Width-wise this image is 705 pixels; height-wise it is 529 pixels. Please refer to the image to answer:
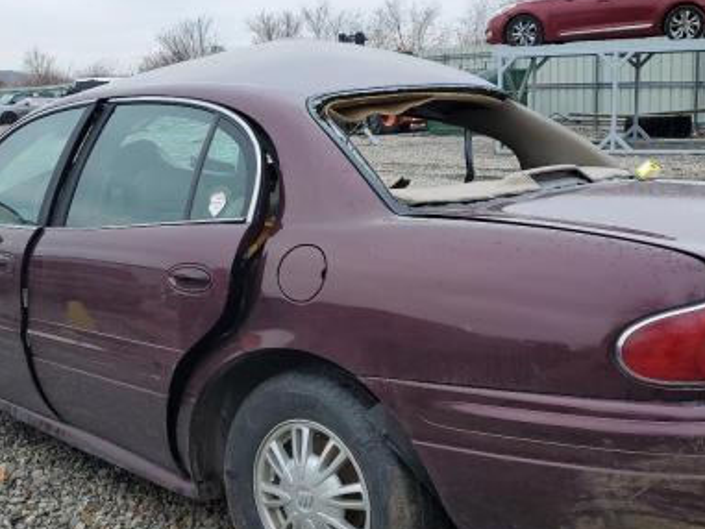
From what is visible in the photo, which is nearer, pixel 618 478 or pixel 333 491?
pixel 618 478

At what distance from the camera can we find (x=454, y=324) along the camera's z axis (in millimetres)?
2181

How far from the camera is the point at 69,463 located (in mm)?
3860

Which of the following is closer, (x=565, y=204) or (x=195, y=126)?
(x=565, y=204)

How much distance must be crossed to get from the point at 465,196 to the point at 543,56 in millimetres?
15494

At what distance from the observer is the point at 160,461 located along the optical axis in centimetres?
299

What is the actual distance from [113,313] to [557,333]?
1.51m

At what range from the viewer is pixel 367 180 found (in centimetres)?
256

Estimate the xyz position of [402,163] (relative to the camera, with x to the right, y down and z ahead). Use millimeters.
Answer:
(871, -1744, 16443)

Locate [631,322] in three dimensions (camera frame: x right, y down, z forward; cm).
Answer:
(60, 13, 200)

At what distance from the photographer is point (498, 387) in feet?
6.97

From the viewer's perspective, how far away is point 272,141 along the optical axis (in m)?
2.75

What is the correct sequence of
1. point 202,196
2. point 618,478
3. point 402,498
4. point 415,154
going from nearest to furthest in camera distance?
point 618,478 < point 402,498 < point 202,196 < point 415,154

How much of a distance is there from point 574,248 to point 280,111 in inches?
41.6

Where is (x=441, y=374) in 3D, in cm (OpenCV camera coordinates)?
(21, 26, 220)

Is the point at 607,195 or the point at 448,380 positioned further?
the point at 607,195

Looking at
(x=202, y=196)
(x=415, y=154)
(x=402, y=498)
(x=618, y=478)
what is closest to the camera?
(x=618, y=478)

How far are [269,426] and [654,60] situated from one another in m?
23.3

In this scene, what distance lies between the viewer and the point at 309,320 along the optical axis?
8.02 ft

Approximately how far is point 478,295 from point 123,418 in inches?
56.7

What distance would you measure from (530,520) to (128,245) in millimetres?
1527

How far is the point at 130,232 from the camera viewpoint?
9.82 ft

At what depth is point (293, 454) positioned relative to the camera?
8.51ft
